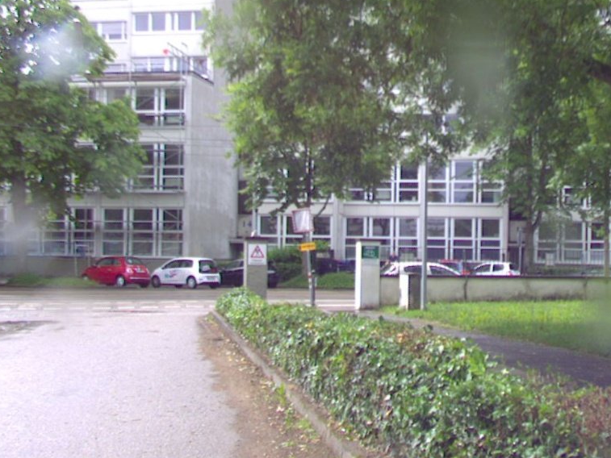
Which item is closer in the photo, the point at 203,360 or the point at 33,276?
the point at 203,360

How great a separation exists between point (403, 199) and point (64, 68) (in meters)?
24.2

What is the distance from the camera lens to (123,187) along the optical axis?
158 feet

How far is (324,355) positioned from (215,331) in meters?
9.23

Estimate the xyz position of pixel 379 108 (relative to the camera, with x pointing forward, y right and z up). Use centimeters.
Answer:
(1345, 127, 196)

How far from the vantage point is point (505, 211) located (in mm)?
51365

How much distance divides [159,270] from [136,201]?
9357mm

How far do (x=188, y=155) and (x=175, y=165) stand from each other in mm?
8891

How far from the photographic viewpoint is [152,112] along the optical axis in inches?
1917

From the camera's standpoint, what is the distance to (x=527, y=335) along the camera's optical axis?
12.5 meters

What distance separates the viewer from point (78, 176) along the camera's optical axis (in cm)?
4339

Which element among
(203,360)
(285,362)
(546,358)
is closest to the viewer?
(285,362)

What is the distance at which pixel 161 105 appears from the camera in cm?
4855

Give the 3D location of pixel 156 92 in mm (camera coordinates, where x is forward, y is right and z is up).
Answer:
(48654, -8489, 7733)

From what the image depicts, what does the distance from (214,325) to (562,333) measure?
7534 mm

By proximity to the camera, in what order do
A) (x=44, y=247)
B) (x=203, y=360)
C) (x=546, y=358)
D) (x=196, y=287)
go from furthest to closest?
(x=44, y=247), (x=196, y=287), (x=203, y=360), (x=546, y=358)

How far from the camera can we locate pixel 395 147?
16.6 metres

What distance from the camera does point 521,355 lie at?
32.4 ft

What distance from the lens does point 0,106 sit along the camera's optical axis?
3657cm

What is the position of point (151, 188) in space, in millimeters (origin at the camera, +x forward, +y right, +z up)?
(47969, -8722, 2267)

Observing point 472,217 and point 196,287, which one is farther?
point 472,217

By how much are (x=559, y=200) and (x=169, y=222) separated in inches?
1021

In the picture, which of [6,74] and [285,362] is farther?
[6,74]
